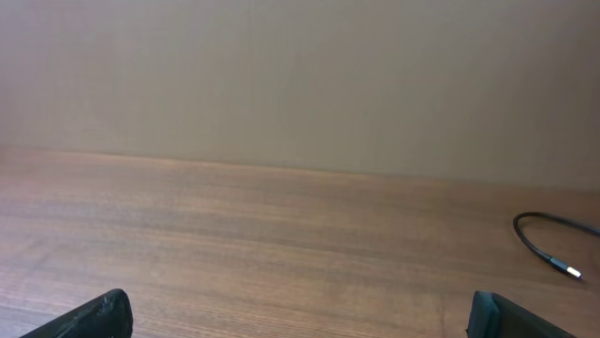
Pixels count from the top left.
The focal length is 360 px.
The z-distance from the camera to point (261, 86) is 609 mm.
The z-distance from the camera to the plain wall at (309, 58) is 575 mm.
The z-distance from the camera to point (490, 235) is 452 mm.
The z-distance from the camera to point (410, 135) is 590 mm.
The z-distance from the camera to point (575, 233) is 453 mm.
